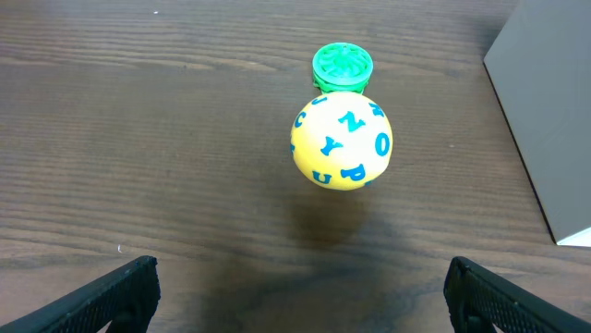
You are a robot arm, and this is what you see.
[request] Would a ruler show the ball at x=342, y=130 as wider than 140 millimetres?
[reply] no
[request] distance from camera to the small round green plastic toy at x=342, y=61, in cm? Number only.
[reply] 25.8
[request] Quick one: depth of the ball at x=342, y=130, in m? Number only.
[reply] 0.168
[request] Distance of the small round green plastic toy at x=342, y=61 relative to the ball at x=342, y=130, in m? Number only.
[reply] 0.115
